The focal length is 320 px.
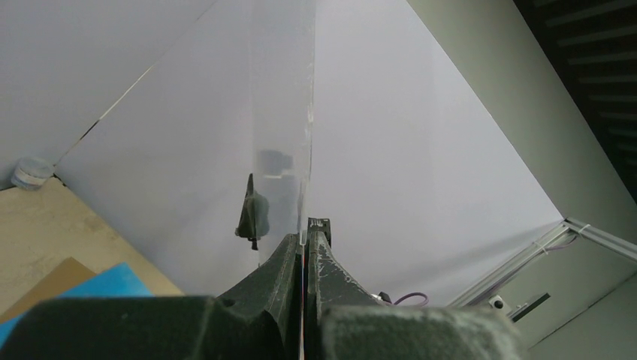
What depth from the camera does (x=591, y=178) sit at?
2.387 m

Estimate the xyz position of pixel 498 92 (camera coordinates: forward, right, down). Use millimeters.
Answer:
(2235, 1221, -632)

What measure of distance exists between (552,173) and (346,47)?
229.4 cm

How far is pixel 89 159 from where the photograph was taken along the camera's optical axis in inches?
32.50

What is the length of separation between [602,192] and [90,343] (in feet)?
10.499

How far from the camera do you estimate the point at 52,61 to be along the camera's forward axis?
52.1 cm

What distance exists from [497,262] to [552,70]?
2.000 m

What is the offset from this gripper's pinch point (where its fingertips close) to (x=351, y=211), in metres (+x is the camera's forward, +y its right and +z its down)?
(0.722, 0.082, 0.050)

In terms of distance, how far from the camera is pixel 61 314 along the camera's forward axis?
32mm

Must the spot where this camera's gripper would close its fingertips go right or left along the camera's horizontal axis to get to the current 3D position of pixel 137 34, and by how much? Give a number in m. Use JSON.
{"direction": "left", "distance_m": 0.361}

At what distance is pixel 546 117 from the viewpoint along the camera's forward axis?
228.7 cm

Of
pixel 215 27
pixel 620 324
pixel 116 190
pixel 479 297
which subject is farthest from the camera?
pixel 620 324

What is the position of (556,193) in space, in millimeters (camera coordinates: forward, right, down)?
(2393, 1751, 80)

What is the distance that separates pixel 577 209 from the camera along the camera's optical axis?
2.426m

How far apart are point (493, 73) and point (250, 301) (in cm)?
256.9

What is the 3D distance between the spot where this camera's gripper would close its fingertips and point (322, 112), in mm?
692

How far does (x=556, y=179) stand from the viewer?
2.373 m

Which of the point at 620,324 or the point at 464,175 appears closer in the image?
the point at 464,175

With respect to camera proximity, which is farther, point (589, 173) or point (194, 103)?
point (589, 173)

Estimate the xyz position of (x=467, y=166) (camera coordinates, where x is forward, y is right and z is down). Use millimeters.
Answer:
(851, 381, -43)

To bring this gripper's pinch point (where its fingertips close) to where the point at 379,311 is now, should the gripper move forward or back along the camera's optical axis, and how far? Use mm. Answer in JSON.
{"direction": "back", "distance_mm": 115}

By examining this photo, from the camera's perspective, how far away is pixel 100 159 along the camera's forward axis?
2.710 feet

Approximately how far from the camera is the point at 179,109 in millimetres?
804

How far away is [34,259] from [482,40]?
8.253 ft

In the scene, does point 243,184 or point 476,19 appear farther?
point 476,19

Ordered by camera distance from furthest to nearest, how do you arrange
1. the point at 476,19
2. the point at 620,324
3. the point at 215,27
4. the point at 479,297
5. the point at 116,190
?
the point at 620,324 > the point at 476,19 > the point at 479,297 > the point at 116,190 > the point at 215,27

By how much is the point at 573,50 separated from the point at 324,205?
2281 mm
